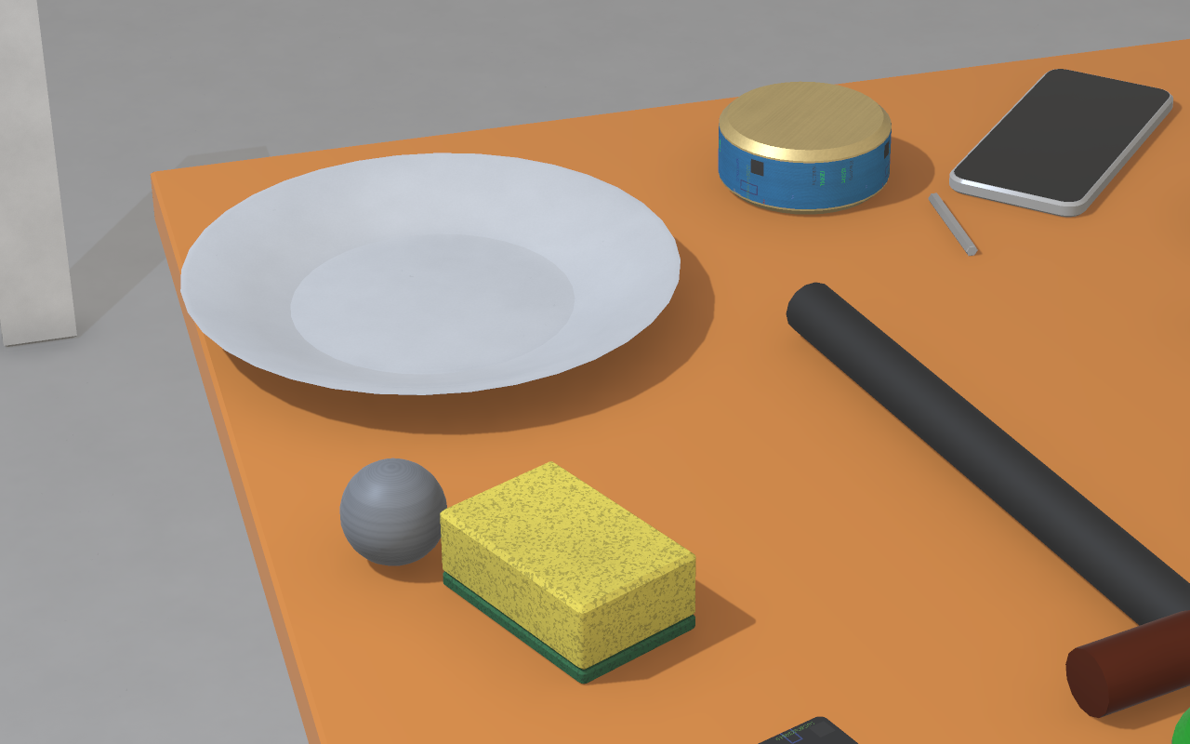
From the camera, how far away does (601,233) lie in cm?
136.5

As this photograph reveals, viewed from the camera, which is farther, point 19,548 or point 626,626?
point 19,548

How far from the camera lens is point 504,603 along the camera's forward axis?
1110 mm

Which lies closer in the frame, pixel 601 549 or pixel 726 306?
pixel 601 549

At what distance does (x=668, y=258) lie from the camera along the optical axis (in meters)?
1.326

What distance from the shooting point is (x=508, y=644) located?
3.639ft

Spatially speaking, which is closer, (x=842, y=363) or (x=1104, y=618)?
(x=1104, y=618)

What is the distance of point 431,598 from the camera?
1.136 metres

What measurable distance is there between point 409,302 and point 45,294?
57.48 inches

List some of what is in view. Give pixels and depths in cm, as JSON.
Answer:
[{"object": "can", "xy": [804, 147], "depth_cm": 139.3}, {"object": "plate", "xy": [429, 273], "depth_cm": 135.3}]

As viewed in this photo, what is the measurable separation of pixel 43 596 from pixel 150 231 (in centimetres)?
64.0

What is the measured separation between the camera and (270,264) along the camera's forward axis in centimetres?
135.1

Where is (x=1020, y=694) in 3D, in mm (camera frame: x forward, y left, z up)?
(1079, -159, -120)

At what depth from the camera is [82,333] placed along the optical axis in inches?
108.90

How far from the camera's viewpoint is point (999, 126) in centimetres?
147.0

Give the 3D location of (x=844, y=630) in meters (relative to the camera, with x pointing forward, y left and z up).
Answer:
(1.115, -0.096, -0.099)

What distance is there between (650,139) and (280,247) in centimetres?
22.1

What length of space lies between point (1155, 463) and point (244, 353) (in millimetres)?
393
